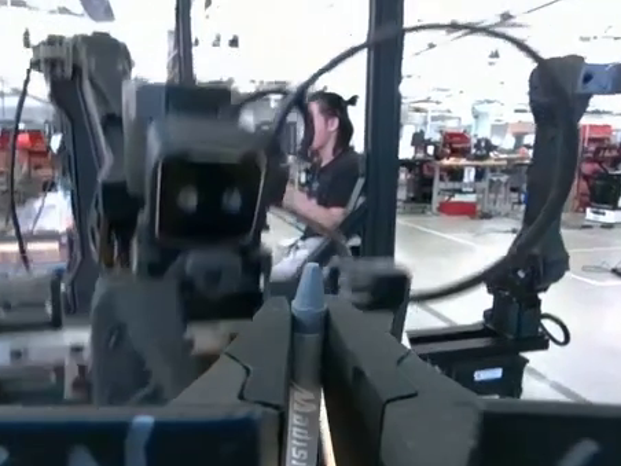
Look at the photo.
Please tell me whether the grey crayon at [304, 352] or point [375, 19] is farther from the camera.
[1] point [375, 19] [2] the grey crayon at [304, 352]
1
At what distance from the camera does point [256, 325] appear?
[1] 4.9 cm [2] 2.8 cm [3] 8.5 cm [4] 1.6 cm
3
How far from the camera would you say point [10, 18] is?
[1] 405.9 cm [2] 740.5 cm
1
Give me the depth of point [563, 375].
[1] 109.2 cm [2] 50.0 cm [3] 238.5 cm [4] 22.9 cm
3
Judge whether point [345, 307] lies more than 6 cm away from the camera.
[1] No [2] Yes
2
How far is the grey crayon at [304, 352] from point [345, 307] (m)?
0.013 m
